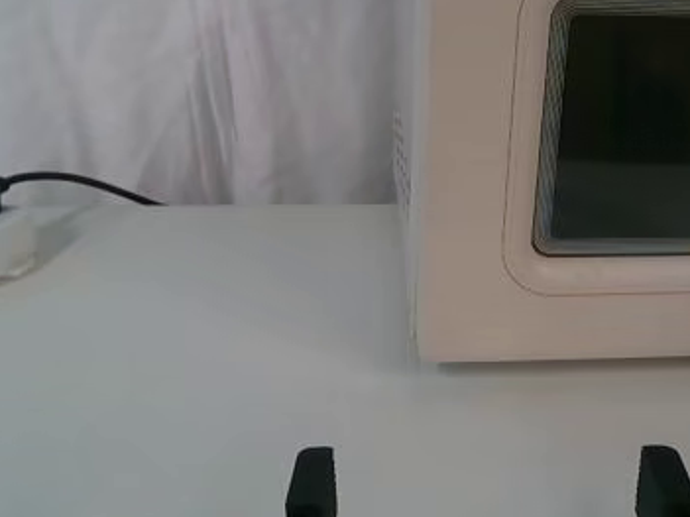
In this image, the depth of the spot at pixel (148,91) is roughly 677 millimeters.
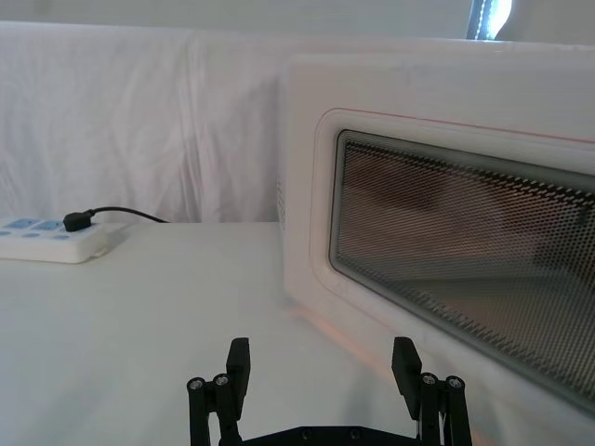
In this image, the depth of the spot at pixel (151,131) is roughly 632 millimeters.
